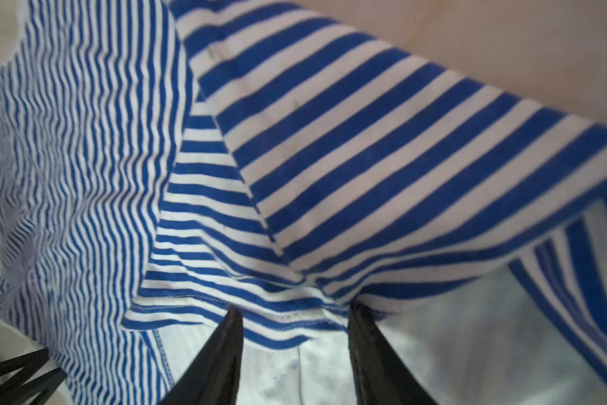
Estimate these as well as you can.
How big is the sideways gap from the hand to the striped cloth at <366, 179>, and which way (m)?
0.026 metres right
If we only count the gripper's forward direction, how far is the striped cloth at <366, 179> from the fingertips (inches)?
0.8 inches
